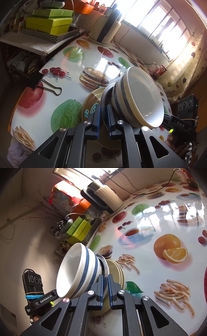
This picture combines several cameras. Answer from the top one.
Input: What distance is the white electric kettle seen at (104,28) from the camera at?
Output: 334 millimeters
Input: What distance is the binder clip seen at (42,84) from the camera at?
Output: 150 millimeters
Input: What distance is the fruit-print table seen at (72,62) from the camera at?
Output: 236 millimeters
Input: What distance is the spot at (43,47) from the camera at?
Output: 213 millimeters
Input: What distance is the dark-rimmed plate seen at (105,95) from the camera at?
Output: 127 millimeters
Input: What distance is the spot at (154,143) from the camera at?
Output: 45 millimeters
